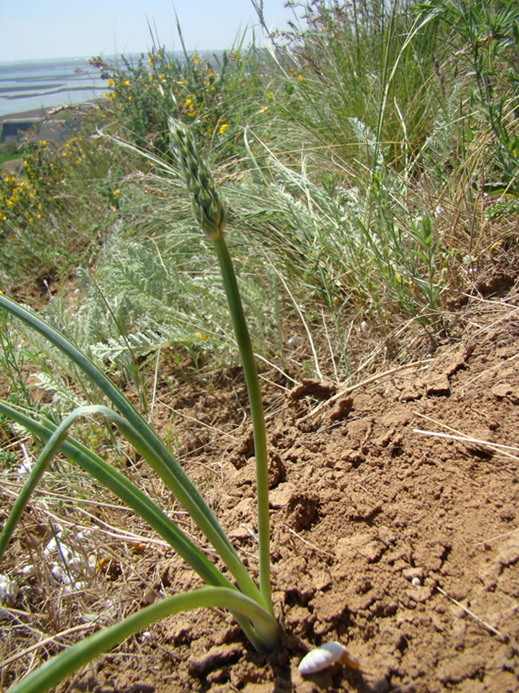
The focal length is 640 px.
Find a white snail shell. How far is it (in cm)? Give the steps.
Location: (326, 659)
Edge pixels: (299, 664), (350, 655)
Size in pixels = sqrt((350 - 299)^2 + (664 - 655)^2) = 52 px
Real size: about 2.2 cm
Depth = focal length * real size / size in pixels = 640 * 2.2 / 52 = 27.1 cm
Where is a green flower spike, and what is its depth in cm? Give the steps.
Location: (213, 231)
Edge pixels: (183, 125), (271, 612)
Size in pixels = sqrt((271 - 183)^2 + (612 - 125)^2) = 495 px
Real size: about 17.1 cm
Depth = focal length * real size / size in pixels = 640 * 17.1 / 495 = 22.1 cm
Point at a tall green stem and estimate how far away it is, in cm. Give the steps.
Location: (254, 415)
Edge pixels: (221, 237), (272, 609)
Size in pixels = sqrt((272 - 221)^2 + (609 - 237)^2) = 375 px
Real size: about 14.8 cm
Depth = focal length * real size / size in pixels = 640 * 14.8 / 375 = 25.3 cm
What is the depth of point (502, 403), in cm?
37.5
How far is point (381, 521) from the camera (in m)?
0.34
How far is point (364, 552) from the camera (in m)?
0.32
